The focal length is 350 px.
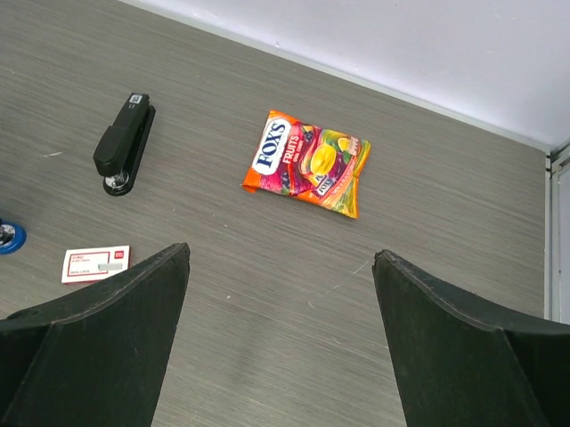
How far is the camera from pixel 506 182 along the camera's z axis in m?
0.527

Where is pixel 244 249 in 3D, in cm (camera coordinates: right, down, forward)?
(-5.2, 4.5, 43.1)

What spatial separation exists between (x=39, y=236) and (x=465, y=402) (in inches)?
18.58

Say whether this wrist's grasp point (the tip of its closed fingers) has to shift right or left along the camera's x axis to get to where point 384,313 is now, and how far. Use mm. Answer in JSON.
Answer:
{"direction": "right", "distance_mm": 41}

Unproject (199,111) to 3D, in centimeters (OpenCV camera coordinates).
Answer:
(-13.2, -15.3, 52.4)

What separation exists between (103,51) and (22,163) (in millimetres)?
231

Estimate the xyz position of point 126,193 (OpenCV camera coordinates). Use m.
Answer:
(-0.206, -0.025, 0.447)

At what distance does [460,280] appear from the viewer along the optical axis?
444 mm

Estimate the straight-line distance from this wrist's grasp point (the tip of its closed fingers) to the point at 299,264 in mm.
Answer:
285

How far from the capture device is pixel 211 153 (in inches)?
19.35

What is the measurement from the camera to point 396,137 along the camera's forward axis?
544 mm

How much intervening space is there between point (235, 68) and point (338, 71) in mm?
179

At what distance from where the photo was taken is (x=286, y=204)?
0.467 meters

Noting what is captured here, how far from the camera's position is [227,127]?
516mm

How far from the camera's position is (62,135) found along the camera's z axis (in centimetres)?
47.8

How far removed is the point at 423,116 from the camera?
22.55 inches

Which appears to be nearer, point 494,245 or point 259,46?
point 494,245

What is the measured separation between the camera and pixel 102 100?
0.515 metres

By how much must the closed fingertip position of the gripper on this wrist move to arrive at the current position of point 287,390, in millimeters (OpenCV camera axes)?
(4, 168, 214)

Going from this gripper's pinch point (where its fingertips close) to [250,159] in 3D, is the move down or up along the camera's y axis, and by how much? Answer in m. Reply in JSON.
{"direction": "up", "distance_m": 0.094}

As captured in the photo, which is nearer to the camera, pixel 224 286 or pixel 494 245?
pixel 224 286

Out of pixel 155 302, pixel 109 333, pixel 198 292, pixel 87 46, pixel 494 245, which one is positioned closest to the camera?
pixel 109 333

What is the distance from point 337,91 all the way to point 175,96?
0.260 metres

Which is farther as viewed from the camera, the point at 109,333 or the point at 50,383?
the point at 109,333

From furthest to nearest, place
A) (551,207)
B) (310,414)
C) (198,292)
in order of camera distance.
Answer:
1. (551,207)
2. (198,292)
3. (310,414)

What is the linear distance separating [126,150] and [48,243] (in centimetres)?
14.2

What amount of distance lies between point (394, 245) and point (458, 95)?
1.025 ft
